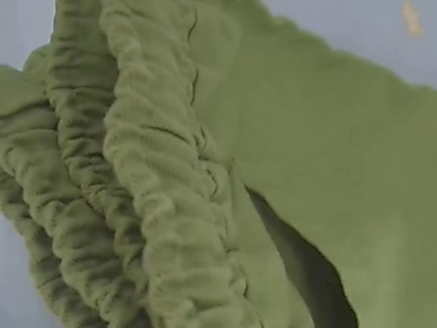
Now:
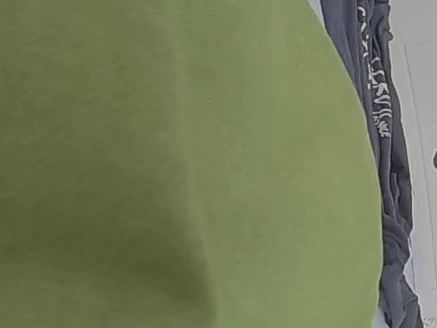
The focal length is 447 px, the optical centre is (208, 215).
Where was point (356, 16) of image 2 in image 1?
out of view
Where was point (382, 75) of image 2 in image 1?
out of view
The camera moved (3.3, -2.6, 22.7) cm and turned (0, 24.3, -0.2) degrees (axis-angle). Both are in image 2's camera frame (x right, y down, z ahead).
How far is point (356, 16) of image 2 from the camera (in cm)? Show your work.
Same point in image 1: out of view, so can't triangulate
Estimated depth ≈ 47.5 cm
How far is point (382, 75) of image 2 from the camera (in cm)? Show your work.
Same point in image 1: out of view, so can't triangulate
Estimated depth ≈ 59.7 cm
